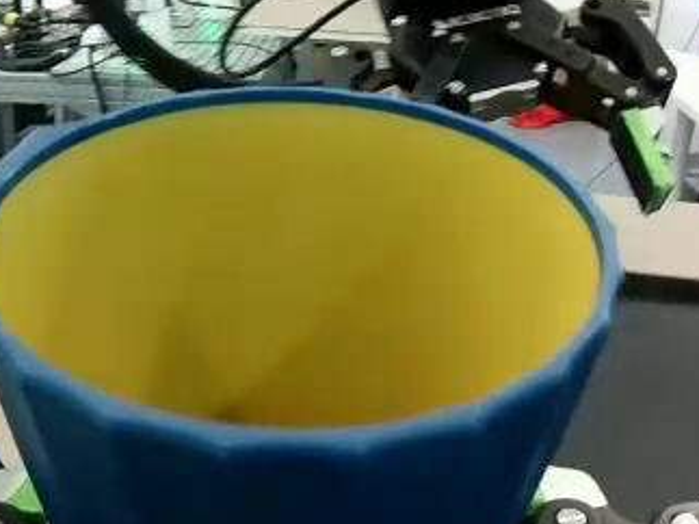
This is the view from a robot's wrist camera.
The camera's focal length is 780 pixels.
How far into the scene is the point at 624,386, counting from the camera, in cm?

38.9

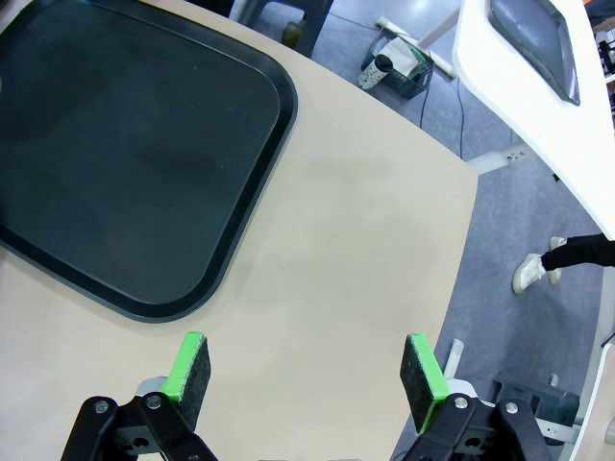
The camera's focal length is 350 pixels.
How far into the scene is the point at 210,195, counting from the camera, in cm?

28.4

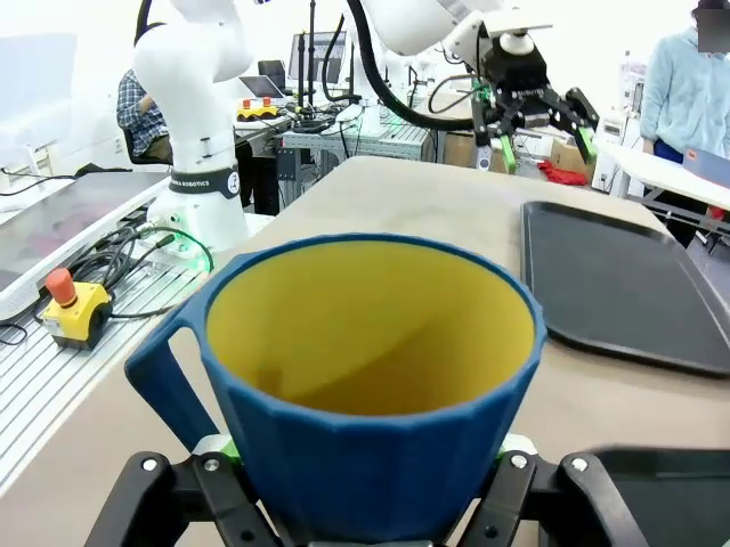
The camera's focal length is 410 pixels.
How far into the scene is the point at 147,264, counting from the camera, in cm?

65.7

